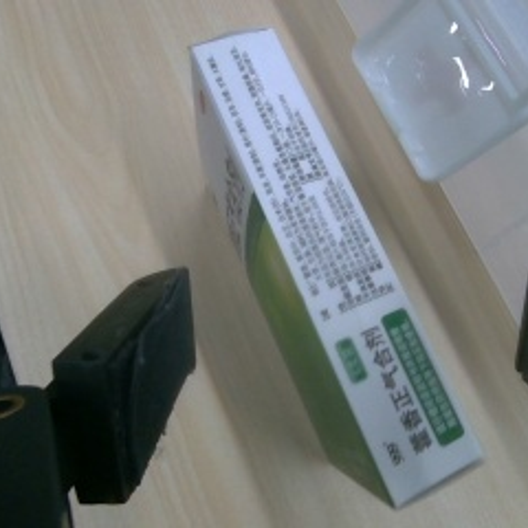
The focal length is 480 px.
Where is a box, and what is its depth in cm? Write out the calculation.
Pixel: (392, 425)
Opposite edges: (207, 43), (422, 491)
Apparent size = √((422 - 207)² + (491 - 43)²) = 497 px
Actual size ≈ 13.6 cm
Depth = focal length · actual size / apparent size = 480 · 13.6 / 497 = 13.1 cm
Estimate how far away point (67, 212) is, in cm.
21.7
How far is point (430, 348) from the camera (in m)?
0.127
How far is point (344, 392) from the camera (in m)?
0.120
